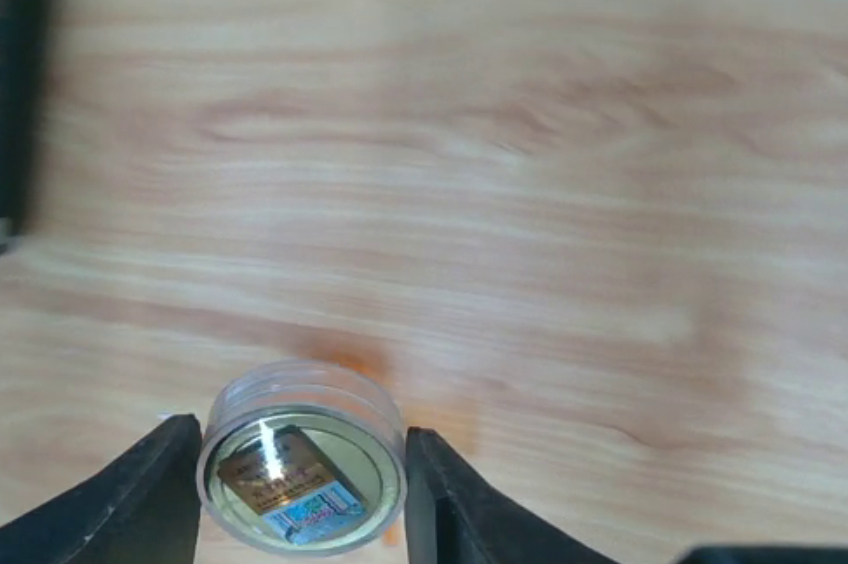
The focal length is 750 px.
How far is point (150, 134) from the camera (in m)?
0.345
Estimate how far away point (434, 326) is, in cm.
30.7
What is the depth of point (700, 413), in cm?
27.0
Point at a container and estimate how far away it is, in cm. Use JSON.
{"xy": [300, 472], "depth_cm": 14.0}
